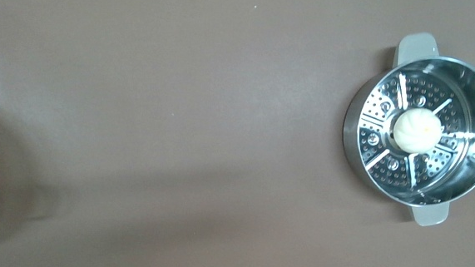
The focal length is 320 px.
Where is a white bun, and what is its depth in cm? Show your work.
Location: (416, 131)
Edge pixels: (400, 148), (434, 114)
Apparent size = √((434 - 400)² + (148 - 114)²) = 48 px
True size ≈ 7.6 cm
Depth = focal length × true size / apparent size = 320 × 7.6 / 48 = 50.7 cm
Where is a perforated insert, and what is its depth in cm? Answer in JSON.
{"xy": [442, 161], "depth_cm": 58.4}
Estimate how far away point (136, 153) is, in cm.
56.5
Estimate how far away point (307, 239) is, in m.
0.60
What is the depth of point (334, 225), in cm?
59.7
